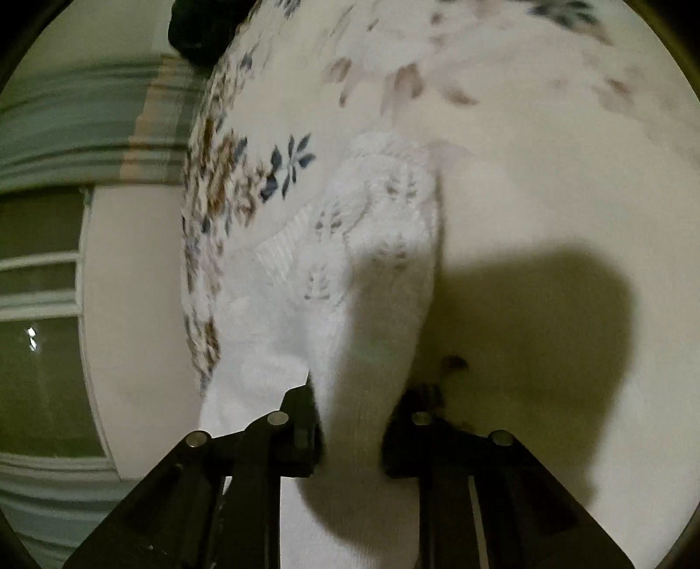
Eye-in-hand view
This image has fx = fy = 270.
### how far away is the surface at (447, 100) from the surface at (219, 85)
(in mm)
826 mm

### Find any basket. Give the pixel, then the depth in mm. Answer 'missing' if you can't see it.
missing

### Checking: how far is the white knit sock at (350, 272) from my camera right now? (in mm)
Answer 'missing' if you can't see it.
98 mm

